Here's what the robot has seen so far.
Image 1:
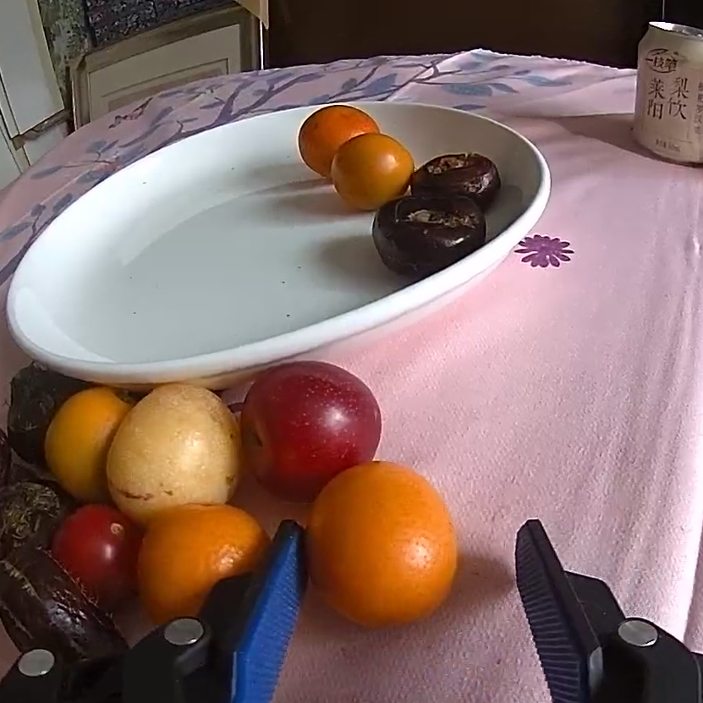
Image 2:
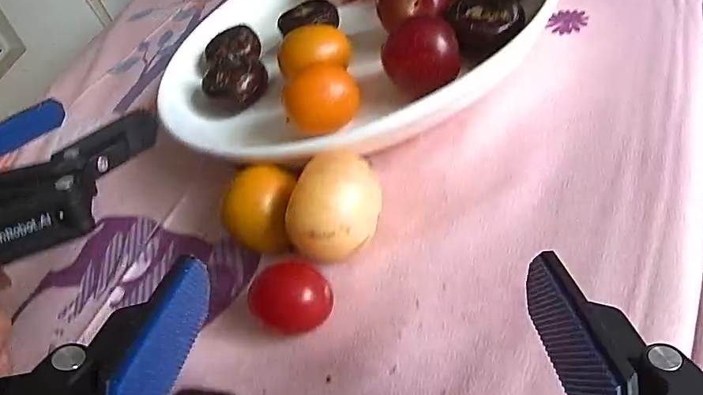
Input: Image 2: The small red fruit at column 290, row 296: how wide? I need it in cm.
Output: 2.8 cm
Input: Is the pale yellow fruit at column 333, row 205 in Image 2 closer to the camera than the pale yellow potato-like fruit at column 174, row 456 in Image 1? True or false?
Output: false
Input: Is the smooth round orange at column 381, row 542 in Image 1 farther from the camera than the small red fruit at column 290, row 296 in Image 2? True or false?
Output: false
